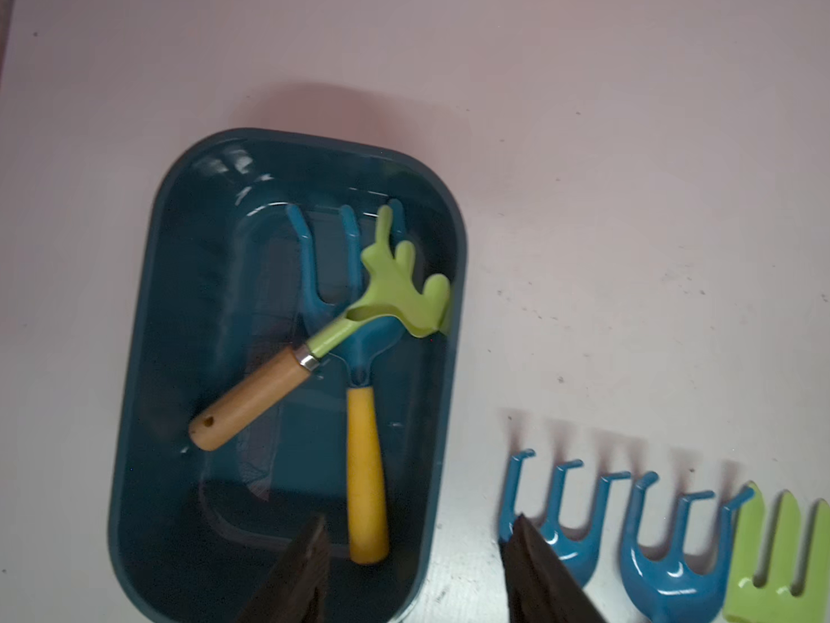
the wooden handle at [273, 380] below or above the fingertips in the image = above
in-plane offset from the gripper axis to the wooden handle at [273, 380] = left: 0.09 m; down: 0.05 m
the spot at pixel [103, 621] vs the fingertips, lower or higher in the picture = lower
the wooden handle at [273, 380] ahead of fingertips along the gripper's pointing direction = 0.13 m
